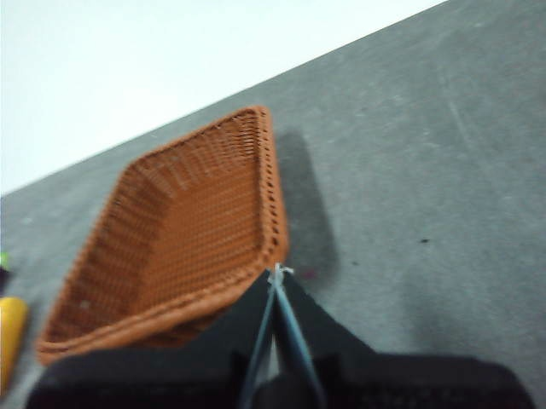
Prompt: If this photo were rotated 90 degrees counterclockwise, would the yellow vegetable at (14, 310) end up nearer the top or bottom?
Response: bottom

Prompt: If the next step is backing off from the yellow vegetable at (14, 310), which way, left or right in the camera image, should the gripper head?
Response: right

